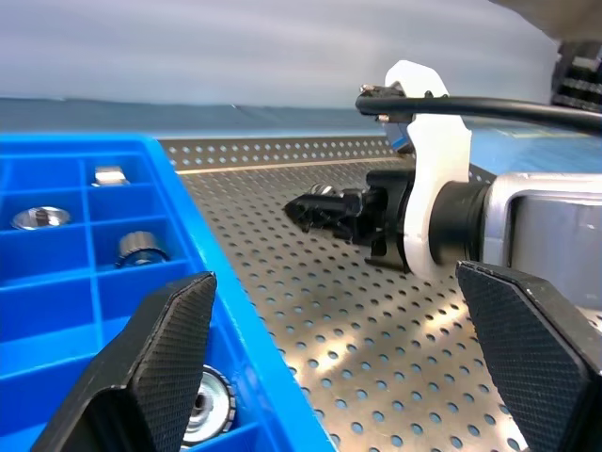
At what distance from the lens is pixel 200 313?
9.0 centimetres

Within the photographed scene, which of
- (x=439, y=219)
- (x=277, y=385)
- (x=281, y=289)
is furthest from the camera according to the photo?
(x=281, y=289)

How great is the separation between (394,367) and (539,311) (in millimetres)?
211

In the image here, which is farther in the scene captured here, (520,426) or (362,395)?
(362,395)

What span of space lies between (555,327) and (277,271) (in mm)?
273

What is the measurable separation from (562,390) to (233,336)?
134 millimetres

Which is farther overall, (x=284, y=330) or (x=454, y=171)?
(x=284, y=330)

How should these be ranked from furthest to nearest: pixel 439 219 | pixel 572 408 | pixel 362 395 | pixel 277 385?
pixel 362 395
pixel 439 219
pixel 277 385
pixel 572 408

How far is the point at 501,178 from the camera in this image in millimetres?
159

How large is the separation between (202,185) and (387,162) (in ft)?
1.009

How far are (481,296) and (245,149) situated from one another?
1.563ft

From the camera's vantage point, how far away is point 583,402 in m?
0.061

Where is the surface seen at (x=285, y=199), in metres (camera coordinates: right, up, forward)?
(-0.022, 0.037, 0.443)

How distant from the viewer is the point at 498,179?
160 mm

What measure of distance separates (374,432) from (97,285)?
184mm

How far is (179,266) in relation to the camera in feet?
0.743

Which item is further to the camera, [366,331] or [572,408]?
[366,331]

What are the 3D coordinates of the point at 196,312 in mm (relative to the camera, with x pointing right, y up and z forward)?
(-25, -20, 87)

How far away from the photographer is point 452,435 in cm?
22.5

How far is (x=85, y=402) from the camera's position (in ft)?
0.187

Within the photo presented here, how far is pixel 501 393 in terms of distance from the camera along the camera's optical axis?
0.271 ft

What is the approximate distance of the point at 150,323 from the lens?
0.072 m

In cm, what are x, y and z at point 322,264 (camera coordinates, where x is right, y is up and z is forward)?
(1.7, -3.2, 34.7)
